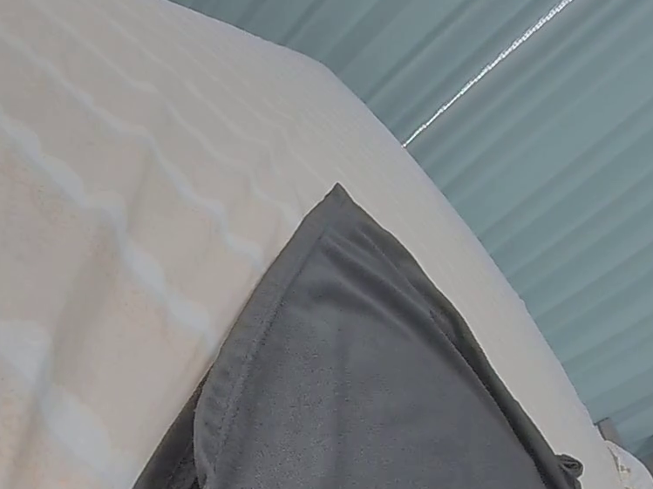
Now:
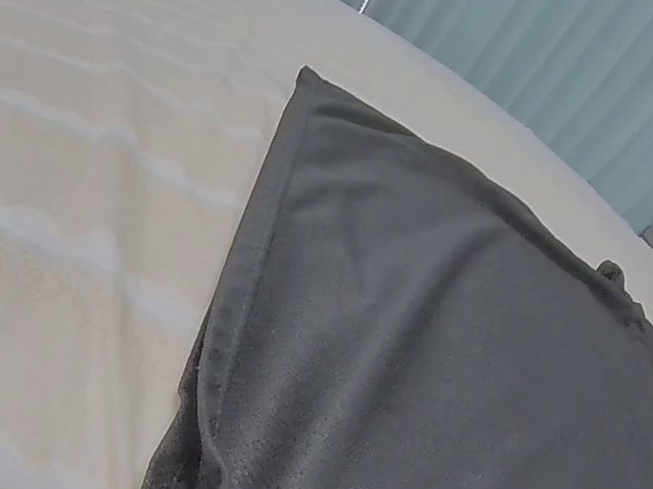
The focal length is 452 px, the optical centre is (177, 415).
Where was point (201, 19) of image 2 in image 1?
[249, 108]
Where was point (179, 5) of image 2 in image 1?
[233, 86]
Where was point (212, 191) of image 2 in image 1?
[184, 306]
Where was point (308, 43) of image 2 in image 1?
[342, 163]
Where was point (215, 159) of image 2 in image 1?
[202, 270]
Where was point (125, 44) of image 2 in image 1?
[162, 109]
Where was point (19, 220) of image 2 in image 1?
out of view
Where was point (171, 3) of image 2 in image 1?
[227, 81]
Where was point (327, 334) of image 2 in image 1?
out of view
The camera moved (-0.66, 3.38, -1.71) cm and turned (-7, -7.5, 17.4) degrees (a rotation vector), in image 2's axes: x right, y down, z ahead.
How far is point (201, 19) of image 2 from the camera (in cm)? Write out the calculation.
In image 1: (249, 108)
Lens distortion: too large to triangulate
Estimated depth ≈ 35.7 cm
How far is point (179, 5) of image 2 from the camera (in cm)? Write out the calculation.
In image 1: (233, 86)
Lens distortion: too large to triangulate
Estimated depth ≈ 36.8 cm
